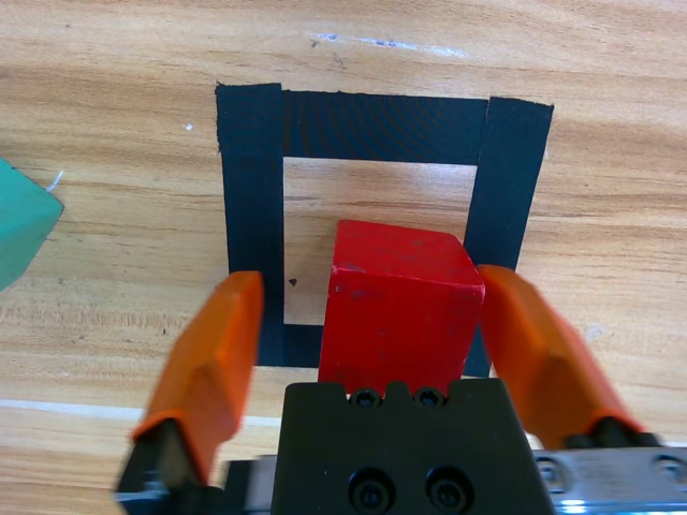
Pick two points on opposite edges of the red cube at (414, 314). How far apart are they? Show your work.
Real size ≈ 3.8 cm
Opposite edges: (327, 303), (476, 322)
Size in pixels = √((476 − 327)² + (322 − 303)²) = 150 px
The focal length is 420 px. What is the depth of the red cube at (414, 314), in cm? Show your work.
Depth = focal length × real size / size in pixels = 420 × 3.8 / 150 = 10.6 cm
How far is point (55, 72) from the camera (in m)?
0.13
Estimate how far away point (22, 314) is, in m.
0.16
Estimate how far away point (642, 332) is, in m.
0.16
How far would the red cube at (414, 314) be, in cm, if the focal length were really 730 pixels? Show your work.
Depth = focal length × real size / size in pixels = 730 × 3.8 / 150 = 18.5 cm
